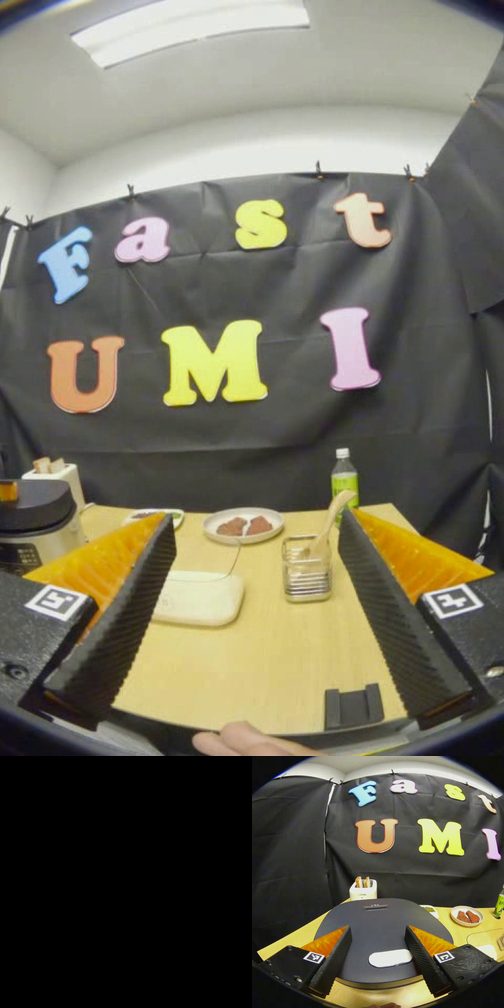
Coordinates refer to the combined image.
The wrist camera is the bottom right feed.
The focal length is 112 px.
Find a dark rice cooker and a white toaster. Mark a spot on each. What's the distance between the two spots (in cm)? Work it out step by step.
Dark rice cooker: at (382, 920), depth ≈ 18.7 cm
White toaster: at (363, 890), depth ≈ 46.1 cm
Offset in the image plane ≈ 8.7 cm
Depth offset = 46.1 - 18.7 = 27.4 cm
Distance = sqrt(offset in the image plane^2 + depth offset^2) = sqrt(8.7^2 + 27.4^2) = 28.7 cm
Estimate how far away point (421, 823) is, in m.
0.601
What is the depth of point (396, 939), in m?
0.138
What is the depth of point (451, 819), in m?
0.533
